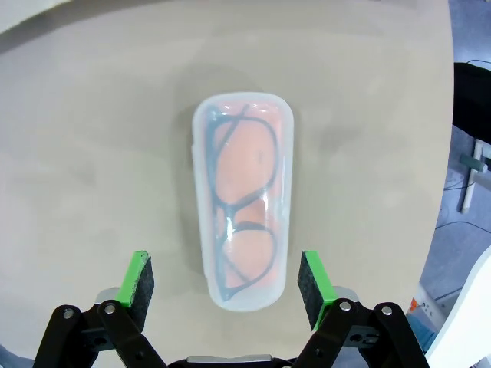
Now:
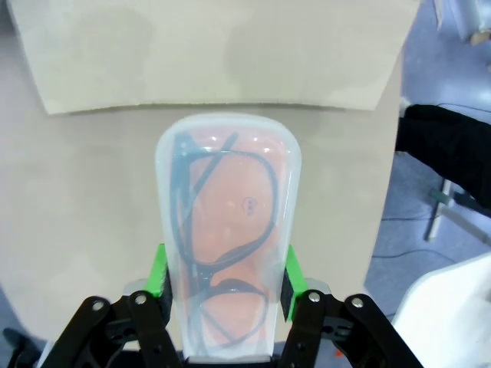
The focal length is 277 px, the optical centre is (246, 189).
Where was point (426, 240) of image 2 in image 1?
[460, 211]
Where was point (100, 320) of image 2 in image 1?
on the gripper
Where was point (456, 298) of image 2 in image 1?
out of view
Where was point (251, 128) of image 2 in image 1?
moved
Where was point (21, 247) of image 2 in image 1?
out of view
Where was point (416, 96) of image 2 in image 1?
hidden
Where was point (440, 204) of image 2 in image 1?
[473, 171]
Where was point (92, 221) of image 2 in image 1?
[27, 200]
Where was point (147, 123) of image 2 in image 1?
[76, 38]
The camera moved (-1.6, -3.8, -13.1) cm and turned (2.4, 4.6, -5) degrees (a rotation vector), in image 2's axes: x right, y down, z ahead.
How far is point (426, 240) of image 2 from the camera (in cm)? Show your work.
Match in image 1: (460, 211)
Lens distortion: too large to triangulate
Estimated depth ≈ 164.5 cm
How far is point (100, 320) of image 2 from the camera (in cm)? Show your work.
Match in image 1: it moves with the camera, so can't triangulate
Estimated depth ≈ 8.2 cm
